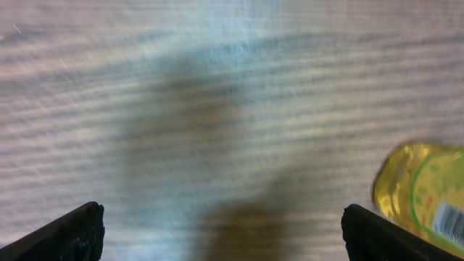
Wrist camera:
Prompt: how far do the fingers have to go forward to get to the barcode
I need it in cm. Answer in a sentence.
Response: Along where the gripper points, the separation between its tips and the barcode is 1.5 cm.

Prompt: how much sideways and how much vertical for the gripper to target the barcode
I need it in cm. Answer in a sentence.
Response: Depth aside, aligning with the barcode needs a move of 10.9 cm right and 2.0 cm down.

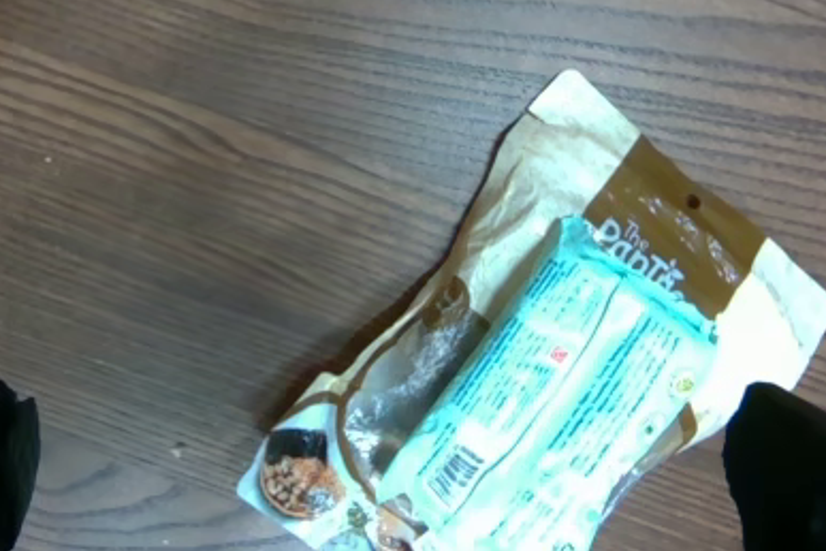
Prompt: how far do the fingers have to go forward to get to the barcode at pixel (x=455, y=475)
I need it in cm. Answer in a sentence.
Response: Along where the gripper points, the separation between its tips and the barcode at pixel (x=455, y=475) is 11.0 cm.

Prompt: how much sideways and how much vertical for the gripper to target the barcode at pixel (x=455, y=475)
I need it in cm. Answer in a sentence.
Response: Depth aside, aligning with the barcode at pixel (x=455, y=475) needs a move of 3.7 cm right and 13.9 cm down.

